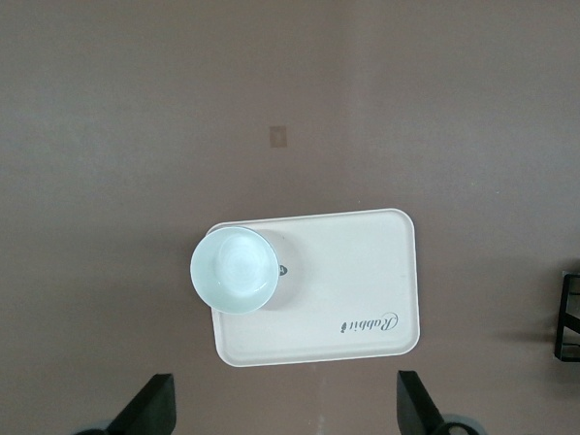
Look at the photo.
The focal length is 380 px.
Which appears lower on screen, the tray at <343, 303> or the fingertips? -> the fingertips
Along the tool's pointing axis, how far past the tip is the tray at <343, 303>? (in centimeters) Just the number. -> 39.3
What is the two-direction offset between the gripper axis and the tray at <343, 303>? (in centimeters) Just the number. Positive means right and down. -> [5.8, 7.1]
